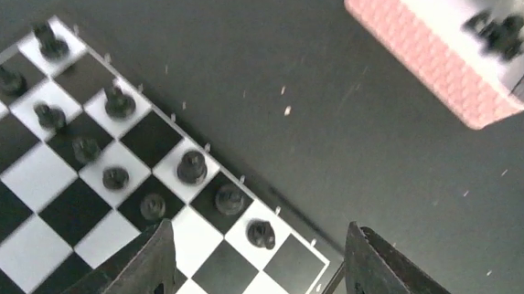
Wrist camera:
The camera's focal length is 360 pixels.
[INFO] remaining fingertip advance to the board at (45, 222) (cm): 9.1
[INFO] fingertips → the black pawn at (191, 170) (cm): 13.5
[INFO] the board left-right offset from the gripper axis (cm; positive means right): -12.9
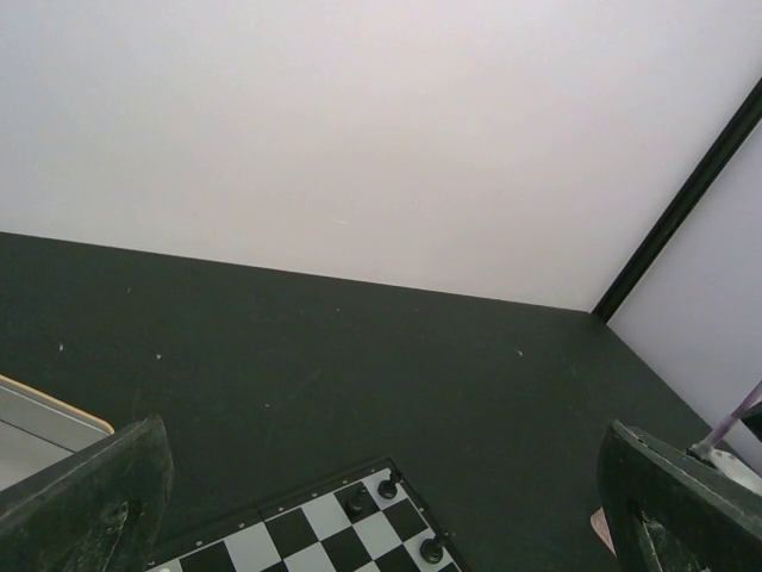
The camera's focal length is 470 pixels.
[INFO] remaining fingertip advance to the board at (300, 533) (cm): 16.9
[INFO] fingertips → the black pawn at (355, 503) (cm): 33.1
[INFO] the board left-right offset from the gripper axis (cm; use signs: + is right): -6.6
